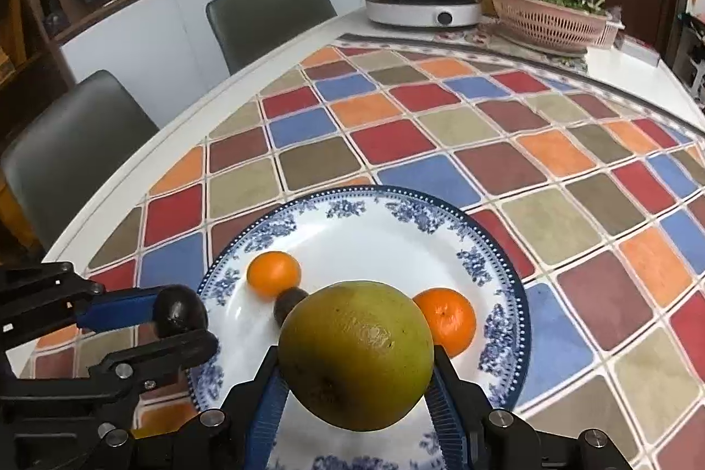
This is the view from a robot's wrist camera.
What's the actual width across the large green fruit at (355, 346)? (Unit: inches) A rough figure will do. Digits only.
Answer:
2
